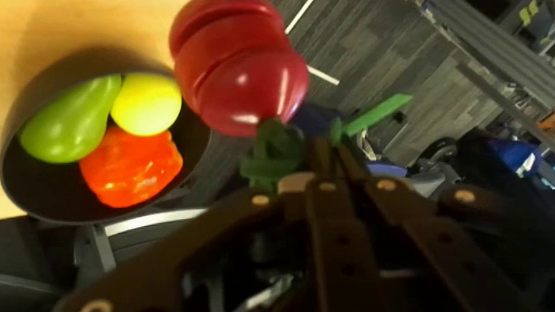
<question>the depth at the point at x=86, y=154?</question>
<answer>I'd estimate 0.357 m.</answer>
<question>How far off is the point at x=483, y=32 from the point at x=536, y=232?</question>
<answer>1.533 m or so.</answer>
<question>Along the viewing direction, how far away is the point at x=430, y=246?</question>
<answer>Somewhere near 0.096 m.</answer>
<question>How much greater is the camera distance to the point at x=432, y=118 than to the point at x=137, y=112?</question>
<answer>Looks like 2.414 m.</answer>
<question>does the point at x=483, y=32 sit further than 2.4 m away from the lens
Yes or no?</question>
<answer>No.</answer>
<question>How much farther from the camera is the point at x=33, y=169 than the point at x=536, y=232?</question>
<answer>0.274 m farther.</answer>
